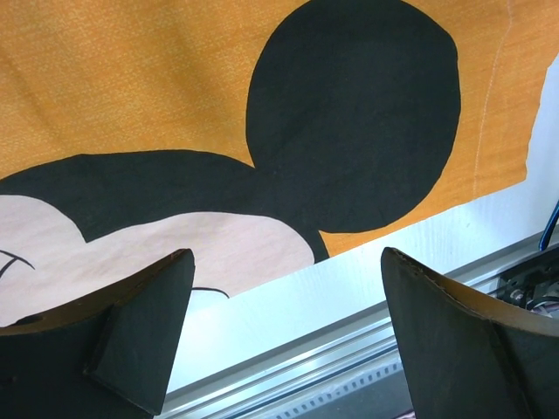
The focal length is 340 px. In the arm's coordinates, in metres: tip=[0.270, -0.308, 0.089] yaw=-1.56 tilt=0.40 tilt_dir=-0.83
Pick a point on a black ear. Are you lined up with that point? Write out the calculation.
Black ear: at (354, 105)
Spot straight below the gripper: (252, 179)
Gap right in the image ≈ 0.061 m
Gap up in the image ≈ 0.038 m
Image right, in the arm's axes = (cos(yaw), sin(yaw)) = (cos(-1.56), sin(-1.56)) = (0.011, -1.000)
Image up, in the arm's axes = (-sin(yaw), cos(yaw)) = (1.000, 0.011)
Move = gap right · image right + gap up · image up = 0.061 · (0.011, -1.000) + 0.038 · (1.000, 0.011) = (0.039, -0.061) m
New position = tip + move = (0.270, -0.308) + (0.039, -0.061) = (0.309, -0.369) m
Distance to move = √(0.039² + (-0.061)²) = 0.072 m
Lined up (within 0.02 m)? 0.072 ≥ 0.02, so no
